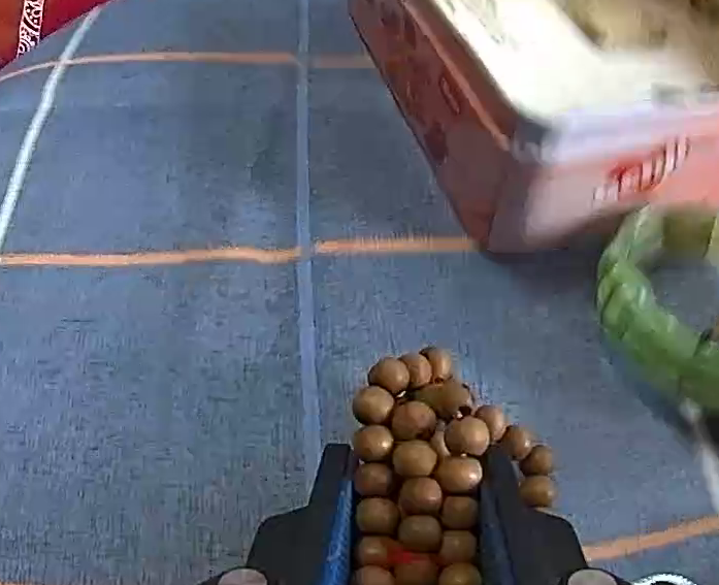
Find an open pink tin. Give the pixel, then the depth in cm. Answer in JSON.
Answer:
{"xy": [713, 167], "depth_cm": 15.4}

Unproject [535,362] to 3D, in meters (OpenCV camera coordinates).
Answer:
(0.042, 0.017, 0.146)

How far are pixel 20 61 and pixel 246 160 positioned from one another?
0.11 m

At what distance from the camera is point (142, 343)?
145 millimetres

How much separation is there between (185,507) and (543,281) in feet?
0.34

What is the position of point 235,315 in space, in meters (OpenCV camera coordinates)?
(-0.030, 0.005, 0.152)

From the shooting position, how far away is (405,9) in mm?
175

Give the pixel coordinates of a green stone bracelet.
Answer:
(661, 353)

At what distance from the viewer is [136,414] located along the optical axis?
134 millimetres

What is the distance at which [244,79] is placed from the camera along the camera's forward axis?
20.7 centimetres

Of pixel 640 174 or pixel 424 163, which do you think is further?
pixel 424 163

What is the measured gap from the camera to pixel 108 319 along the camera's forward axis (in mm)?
148

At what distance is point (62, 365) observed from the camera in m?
0.14

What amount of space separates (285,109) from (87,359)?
0.338ft

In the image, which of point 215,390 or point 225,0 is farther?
point 225,0

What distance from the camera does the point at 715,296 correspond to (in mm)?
158

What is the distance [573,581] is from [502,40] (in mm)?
203

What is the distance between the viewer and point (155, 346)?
0.14 m

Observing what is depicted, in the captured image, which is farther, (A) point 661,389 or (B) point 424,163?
(B) point 424,163
